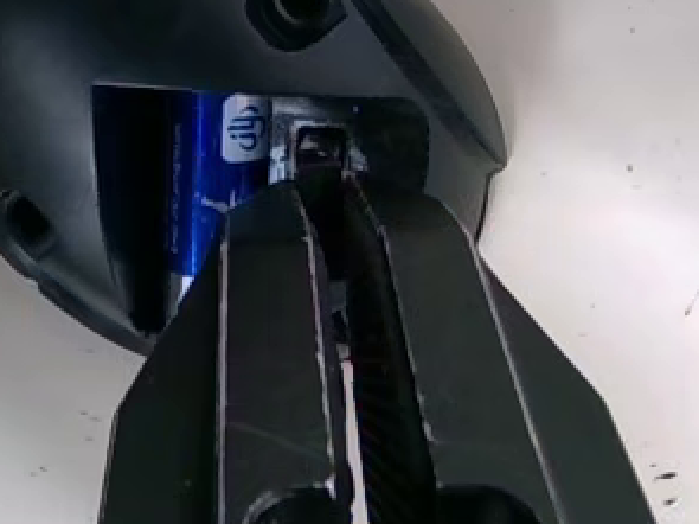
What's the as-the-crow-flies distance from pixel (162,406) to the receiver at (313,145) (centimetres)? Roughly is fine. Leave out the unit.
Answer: 5
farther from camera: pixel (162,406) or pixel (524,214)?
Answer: pixel (524,214)
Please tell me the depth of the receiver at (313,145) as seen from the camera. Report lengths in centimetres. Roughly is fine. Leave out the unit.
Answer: 11
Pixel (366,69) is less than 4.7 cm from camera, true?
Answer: No.
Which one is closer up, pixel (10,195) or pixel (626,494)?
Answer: pixel (626,494)
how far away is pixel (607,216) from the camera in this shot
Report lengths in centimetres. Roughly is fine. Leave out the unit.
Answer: 12
